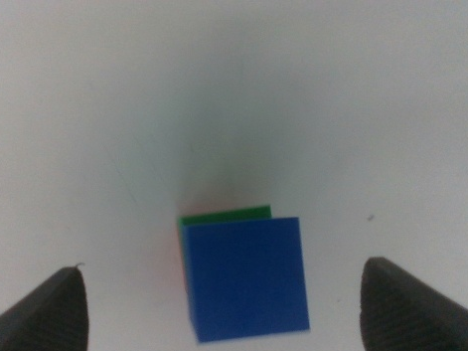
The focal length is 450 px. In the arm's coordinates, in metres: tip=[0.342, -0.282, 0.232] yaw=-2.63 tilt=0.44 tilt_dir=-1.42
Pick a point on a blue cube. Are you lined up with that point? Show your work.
Blue cube: pixel (246, 278)
Going straight down, the gripper lands at: (189, 255)
Gap right in the image ≈ 0.025 m
Gap up in the image ≈ -0.012 m
Image right, in the arm's axes = (cos(yaw), sin(yaw)) = (cos(-2.63), sin(-2.63)) = (-0.872, -0.490)
Image up, in the arm's axes = (-sin(yaw), cos(yaw)) = (0.490, -0.872)
Move = gap right × image right + gap up × image up = 0.025 × (-0.872, -0.490) + (-0.012) × (0.490, -0.872) = (-0.028, -0.002) m
Goal = tip + move = (0.342, -0.282) + (-0.028, -0.002) = (0.314, -0.284) m
Distance to move = √((-0.028)² + (-0.002)²) = 0.028 m
Lined up (within 0.02 m)? 0.028 ≥ 0.02, so no
